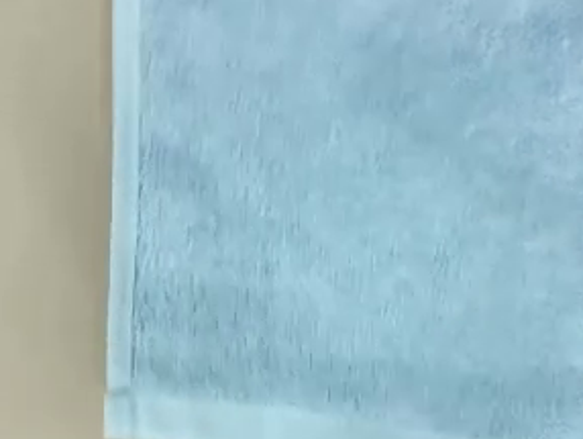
What is the Euclidean distance between the spot at pixel <164, 239> and the spot at pixel <251, 391> in m? Number only. -> 0.054
What distance is the spot at pixel <263, 201> from the camera at in m? Number only. -> 0.213
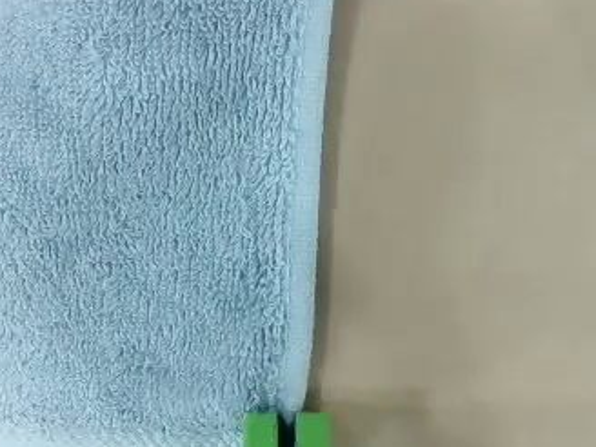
What is the Euclidean distance between the spot at pixel <69, 33> and the spot at pixel <255, 42> in m? Number only. -> 0.042
What distance is the spot at pixel <584, 133> from the camera at in m? Number only. -> 0.139
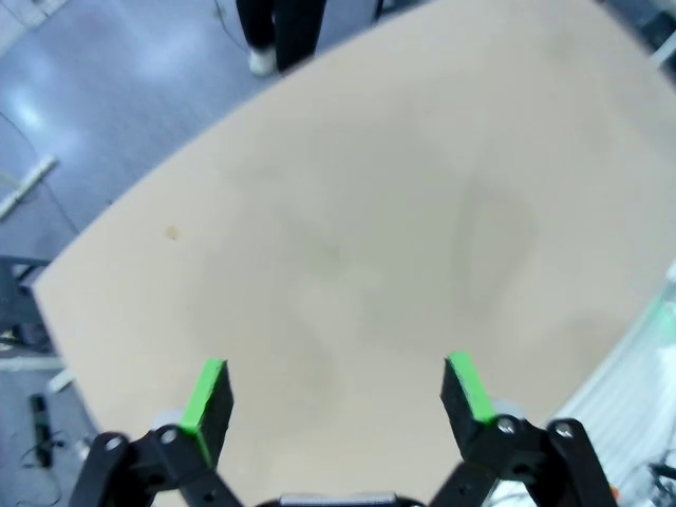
What is the Euclidean distance between the spot at pixel <357, 444> and the spot at pixel <292, 128> in m? Number only. -> 0.414
What distance is the spot at pixel <330, 323> from the camera at in m? Number only. -> 0.449
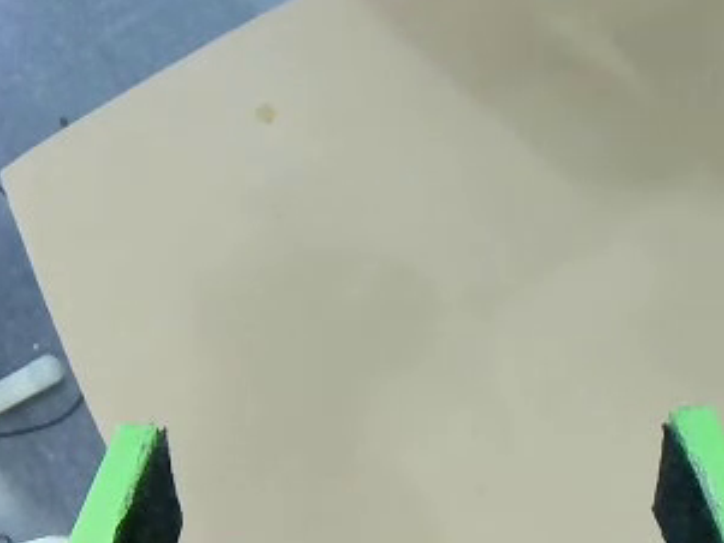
What is the Euclidean distance between the spot at pixel <672, 239> and the spot at pixel <689, 227> in m? Number only. -> 0.018
What distance is the spot at pixel <662, 109> from the camera at in m? Number only. -> 0.726
